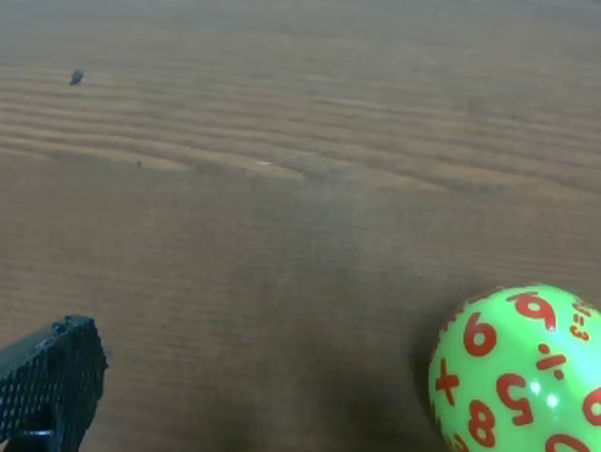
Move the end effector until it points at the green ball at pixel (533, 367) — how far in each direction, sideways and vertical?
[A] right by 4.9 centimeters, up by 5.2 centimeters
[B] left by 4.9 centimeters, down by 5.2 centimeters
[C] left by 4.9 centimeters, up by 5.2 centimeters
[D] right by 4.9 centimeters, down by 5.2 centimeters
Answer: [D]
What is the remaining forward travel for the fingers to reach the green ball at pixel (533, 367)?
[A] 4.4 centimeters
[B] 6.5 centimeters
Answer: [A]
